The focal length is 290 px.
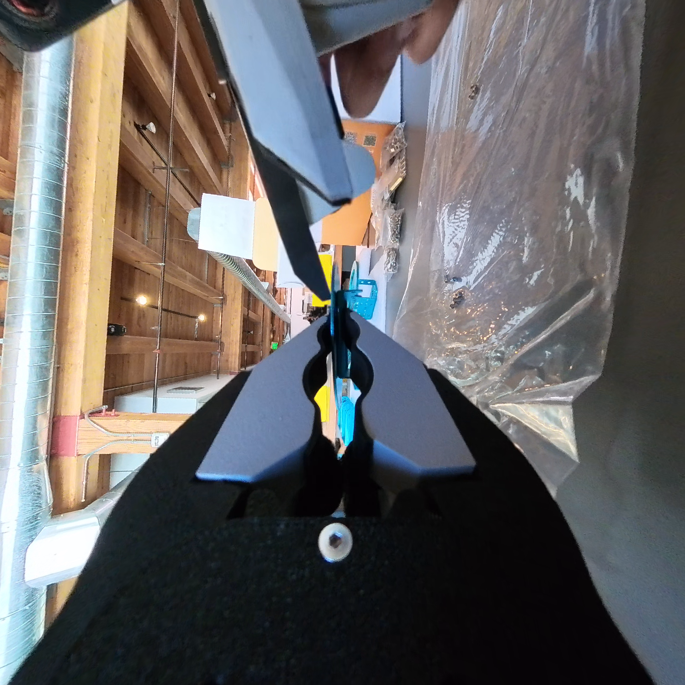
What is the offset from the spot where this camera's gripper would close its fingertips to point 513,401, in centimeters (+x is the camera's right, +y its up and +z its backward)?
(7.7, -4.1, 2.3)

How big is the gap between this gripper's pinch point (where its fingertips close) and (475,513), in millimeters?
110

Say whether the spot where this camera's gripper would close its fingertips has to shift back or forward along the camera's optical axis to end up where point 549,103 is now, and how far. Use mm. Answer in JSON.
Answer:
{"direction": "back", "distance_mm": 35}

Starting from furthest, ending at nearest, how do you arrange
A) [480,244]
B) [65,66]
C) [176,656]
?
[65,66]
[480,244]
[176,656]

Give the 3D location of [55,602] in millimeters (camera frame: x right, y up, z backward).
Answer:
(-2327, -2101, -2327)

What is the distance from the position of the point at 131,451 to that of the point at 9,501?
695mm

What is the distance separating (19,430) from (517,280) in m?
3.032

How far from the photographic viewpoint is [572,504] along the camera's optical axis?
99mm

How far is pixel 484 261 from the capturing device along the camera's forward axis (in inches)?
6.25

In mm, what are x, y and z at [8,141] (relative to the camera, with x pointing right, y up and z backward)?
(-2782, 1669, -2391)

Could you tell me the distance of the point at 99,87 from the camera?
8.168 ft

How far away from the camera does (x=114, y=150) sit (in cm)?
268.2

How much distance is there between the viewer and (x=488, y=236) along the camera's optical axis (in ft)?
0.510

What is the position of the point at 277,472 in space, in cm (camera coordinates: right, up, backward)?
(-1.5, -3.0, -6.5)

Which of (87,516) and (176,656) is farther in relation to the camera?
(87,516)

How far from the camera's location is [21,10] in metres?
0.109

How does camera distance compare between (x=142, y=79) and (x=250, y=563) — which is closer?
(x=250, y=563)

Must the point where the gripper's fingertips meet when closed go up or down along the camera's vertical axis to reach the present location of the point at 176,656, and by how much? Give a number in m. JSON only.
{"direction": "down", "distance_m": 0.056}

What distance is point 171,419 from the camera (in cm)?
253.2

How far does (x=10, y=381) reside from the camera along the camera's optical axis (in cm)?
197.7

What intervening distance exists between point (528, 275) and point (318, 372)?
0.101 m

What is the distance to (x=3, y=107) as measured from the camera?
7.714 feet

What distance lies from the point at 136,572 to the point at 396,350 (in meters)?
0.087

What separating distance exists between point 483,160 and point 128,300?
4.956 metres

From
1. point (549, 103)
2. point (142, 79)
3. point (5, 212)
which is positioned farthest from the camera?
point (142, 79)

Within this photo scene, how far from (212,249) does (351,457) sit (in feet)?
4.387

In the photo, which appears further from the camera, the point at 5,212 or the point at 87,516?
the point at 5,212
